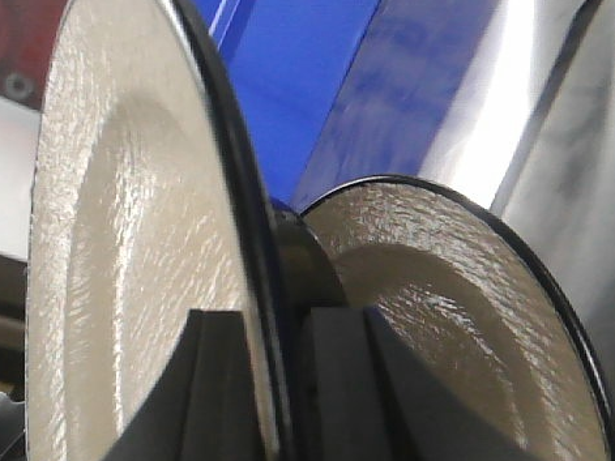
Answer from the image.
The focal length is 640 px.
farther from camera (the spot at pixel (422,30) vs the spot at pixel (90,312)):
the spot at pixel (422,30)
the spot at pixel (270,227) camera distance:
99 millimetres
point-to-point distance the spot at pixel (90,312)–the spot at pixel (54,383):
32 millimetres
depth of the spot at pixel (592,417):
224 millimetres
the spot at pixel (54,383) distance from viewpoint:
243 millimetres
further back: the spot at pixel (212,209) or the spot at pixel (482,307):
the spot at pixel (482,307)
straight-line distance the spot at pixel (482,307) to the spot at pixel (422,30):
398 millimetres
